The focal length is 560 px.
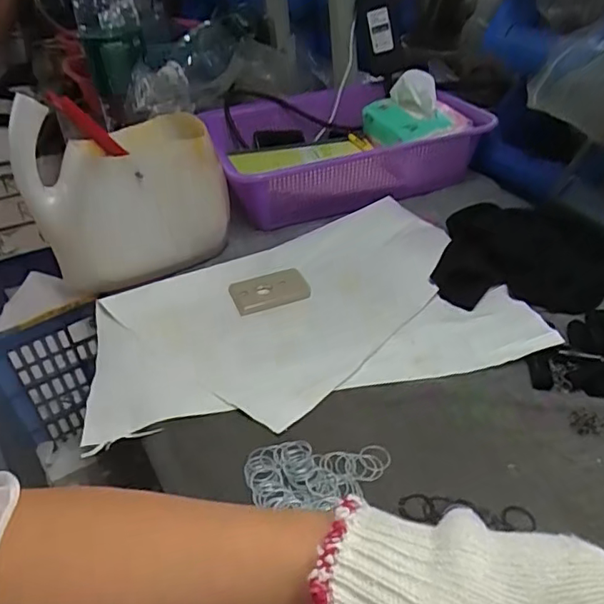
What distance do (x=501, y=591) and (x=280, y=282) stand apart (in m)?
0.43

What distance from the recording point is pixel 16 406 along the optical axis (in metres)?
0.82

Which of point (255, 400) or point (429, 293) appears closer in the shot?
point (255, 400)

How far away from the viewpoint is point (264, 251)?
0.63 metres

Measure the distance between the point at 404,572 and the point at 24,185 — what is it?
19.89 inches

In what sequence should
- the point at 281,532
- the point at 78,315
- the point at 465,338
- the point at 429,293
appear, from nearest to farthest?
the point at 281,532 → the point at 465,338 → the point at 429,293 → the point at 78,315

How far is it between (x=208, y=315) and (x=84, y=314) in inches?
12.79

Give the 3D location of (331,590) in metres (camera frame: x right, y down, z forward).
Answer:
(0.011, 0.104, 0.200)

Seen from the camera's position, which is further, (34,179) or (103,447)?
(34,179)

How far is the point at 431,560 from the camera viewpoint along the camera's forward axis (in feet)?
0.64

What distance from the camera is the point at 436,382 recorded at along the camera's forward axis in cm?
46.2

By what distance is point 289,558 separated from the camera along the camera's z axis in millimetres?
222

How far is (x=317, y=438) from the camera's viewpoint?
420 mm

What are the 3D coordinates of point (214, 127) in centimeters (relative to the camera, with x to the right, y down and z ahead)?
(-12.3, -24.5, 78.0)

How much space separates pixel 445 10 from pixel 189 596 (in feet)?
3.55

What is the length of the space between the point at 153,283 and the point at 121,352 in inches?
3.57

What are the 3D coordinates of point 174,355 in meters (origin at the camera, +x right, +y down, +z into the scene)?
(-0.121, 0.051, 0.526)

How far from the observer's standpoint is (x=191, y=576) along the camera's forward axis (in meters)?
0.23

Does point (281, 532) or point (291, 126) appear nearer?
point (281, 532)

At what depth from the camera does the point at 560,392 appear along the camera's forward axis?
0.44m

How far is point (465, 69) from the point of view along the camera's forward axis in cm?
87.8

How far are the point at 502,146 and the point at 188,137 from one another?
41.5 cm

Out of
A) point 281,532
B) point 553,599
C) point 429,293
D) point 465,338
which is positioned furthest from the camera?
point 429,293
